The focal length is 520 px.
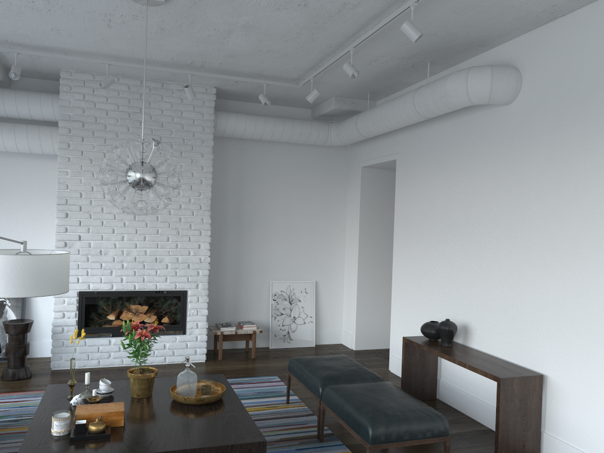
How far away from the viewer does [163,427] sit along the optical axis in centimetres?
315

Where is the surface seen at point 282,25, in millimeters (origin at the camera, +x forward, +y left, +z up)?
(4155, 152, 1595)

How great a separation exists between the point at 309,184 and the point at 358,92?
1.53m

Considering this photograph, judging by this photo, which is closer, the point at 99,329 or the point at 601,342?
the point at 601,342

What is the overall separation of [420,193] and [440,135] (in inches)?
26.1

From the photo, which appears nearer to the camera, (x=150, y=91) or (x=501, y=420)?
(x=501, y=420)

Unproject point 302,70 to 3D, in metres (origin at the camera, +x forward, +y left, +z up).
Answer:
(5.35, 0.00, 1.59)

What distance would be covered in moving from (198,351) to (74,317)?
4.62ft

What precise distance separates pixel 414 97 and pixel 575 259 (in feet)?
6.84

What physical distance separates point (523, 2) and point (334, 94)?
9.54 ft

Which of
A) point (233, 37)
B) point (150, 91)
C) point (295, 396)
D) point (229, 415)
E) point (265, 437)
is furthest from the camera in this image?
point (150, 91)

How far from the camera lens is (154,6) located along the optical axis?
3.78 meters

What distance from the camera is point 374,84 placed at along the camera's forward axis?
576 cm

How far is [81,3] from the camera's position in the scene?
385 centimetres

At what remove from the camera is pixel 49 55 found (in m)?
4.90

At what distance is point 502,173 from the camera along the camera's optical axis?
4351 mm

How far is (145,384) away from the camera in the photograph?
3.63m

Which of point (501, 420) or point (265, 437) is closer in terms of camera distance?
point (501, 420)

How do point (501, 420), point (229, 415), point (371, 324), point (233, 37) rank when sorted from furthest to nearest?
1. point (371, 324)
2. point (233, 37)
3. point (501, 420)
4. point (229, 415)

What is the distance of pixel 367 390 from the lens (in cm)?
375

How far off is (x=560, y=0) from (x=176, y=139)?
13.3 ft

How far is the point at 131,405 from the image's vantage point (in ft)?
11.5

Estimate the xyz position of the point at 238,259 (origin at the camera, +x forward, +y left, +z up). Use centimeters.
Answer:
(684, 83, -44)
